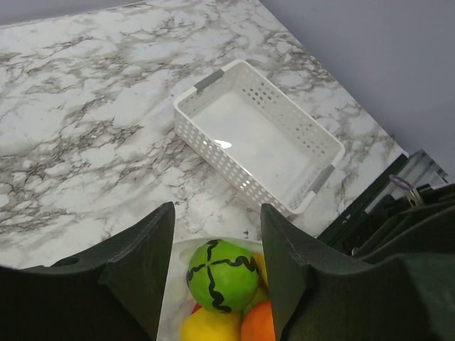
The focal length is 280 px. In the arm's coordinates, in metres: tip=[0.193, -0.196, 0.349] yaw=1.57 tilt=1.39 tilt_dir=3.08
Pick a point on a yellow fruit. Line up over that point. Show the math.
Yellow fruit: pixel (204, 326)
Spot straight below the gripper: (163, 286)
Gap right in the picture ≈ 0.037 m
Gap up in the picture ≈ -0.055 m
Picture right, in the arm's axes = (cos(yaw), sin(yaw)) = (cos(1.57), sin(1.57)) = (0.001, 1.000)
Picture up, in the arm's axes = (-sin(yaw), cos(yaw)) = (-1.000, 0.001)
Move = gap right × picture right + gap up × picture up = 0.037 × (0.001, 1.000) + (-0.055) × (-1.000, 0.001) = (0.055, 0.037) m
Goal = tip + move = (0.193, -0.196) + (0.055, 0.037) = (0.248, -0.159) m
Distance to move = √(0.055² + 0.037²) = 0.066 m
Lined up already (within 0.02 m)? 0.066 ≥ 0.02, so no
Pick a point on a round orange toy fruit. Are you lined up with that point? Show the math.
Round orange toy fruit: pixel (258, 328)
Spot straight below the gripper: (163, 286)
Gap right in the picture ≈ 0.081 m
Gap up in the picture ≈ -0.057 m
Picture right, in the arm's axes = (cos(yaw), sin(yaw)) = (cos(1.57), sin(1.57)) = (0.001, 1.000)
Picture up, in the arm's axes = (-sin(yaw), cos(yaw)) = (-1.000, 0.001)
Move = gap right × picture right + gap up × picture up = 0.081 × (0.001, 1.000) + (-0.057) × (-1.000, 0.001) = (0.057, 0.081) m
Goal = tip + move = (0.193, -0.196) + (0.057, 0.081) = (0.250, -0.115) m
Distance to move = √(0.057² + 0.081²) = 0.099 m
Lined up (within 0.02 m)? 0.099 ≥ 0.02, so no
